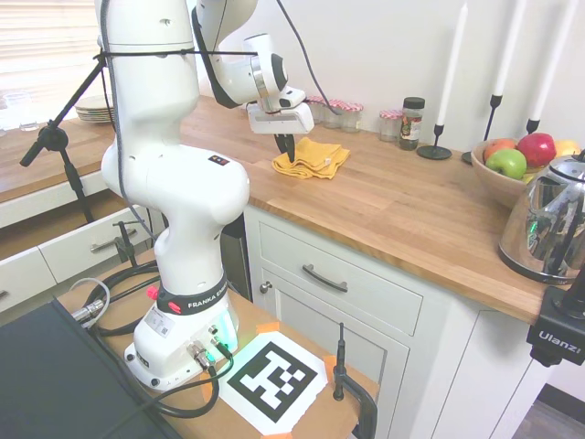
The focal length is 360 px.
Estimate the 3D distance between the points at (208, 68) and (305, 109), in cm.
27.8
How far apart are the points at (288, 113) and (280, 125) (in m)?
0.051
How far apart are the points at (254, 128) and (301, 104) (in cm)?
17.5
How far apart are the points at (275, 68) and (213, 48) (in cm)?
15.3
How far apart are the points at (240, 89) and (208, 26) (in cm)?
17.7
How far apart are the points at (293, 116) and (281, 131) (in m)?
0.067
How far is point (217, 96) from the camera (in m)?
0.826
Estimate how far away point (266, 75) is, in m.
0.804
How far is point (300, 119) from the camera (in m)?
0.929
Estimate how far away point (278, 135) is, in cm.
102.0
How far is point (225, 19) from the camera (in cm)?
63.4
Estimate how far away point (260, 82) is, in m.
0.811
